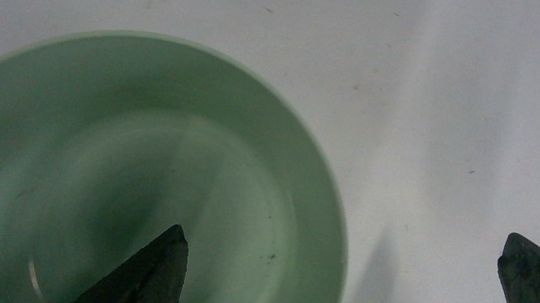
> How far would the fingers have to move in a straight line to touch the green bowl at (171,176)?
about 6.9 cm
